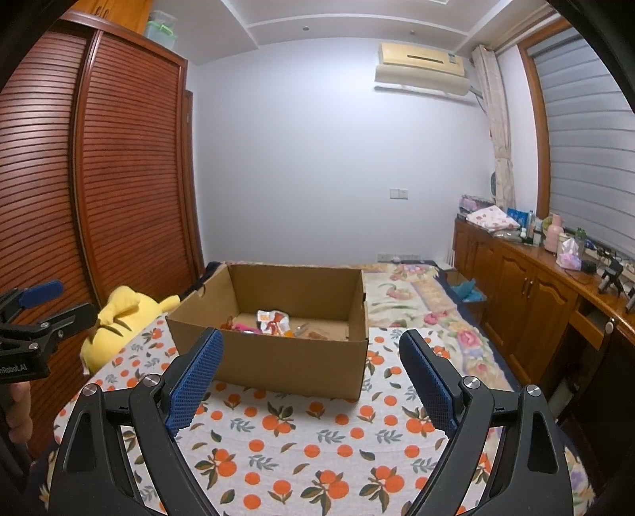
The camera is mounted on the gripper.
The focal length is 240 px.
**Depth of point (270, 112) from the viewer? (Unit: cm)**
Roughly 188 centimetres

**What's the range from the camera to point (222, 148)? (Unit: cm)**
Roughly 204 centimetres

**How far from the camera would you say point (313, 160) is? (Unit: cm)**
Roughly 200 centimetres

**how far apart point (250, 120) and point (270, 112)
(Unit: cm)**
Roughly 20 centimetres

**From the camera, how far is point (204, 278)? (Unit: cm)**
Roughly 122 centimetres

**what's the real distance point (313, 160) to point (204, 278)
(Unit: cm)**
Roughly 139 centimetres

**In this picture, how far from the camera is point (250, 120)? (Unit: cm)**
Roughly 192 centimetres

